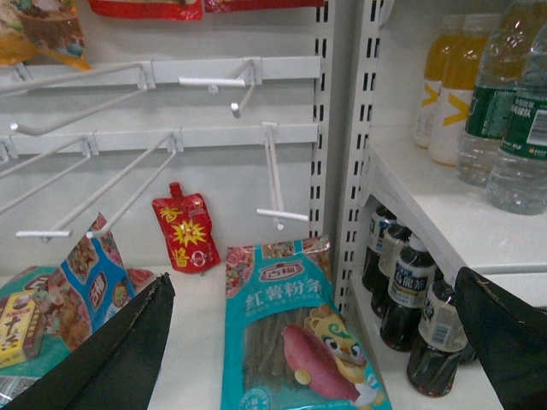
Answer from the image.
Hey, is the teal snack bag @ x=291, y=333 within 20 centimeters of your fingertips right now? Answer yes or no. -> no
